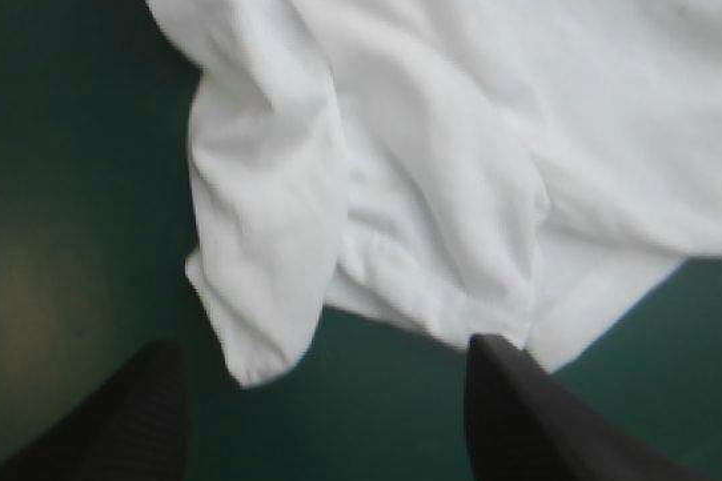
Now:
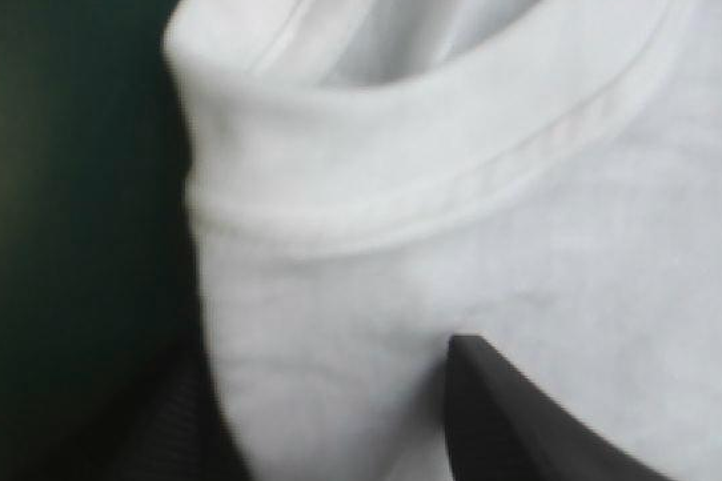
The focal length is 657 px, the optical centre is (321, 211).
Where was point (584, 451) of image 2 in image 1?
on the gripper
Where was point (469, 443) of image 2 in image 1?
on the gripper
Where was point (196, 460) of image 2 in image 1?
on the gripper
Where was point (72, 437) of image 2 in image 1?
on the gripper
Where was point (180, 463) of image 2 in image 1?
on the gripper
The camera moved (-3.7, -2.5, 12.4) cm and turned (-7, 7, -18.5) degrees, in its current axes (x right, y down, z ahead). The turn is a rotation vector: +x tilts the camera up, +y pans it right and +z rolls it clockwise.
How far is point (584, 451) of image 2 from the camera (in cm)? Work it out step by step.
In image 1: it moves with the camera, so can't triangulate
Depth ≈ 7.9 cm
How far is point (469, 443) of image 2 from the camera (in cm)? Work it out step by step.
In image 1: it moves with the camera, so can't triangulate
Depth ≈ 10.4 cm
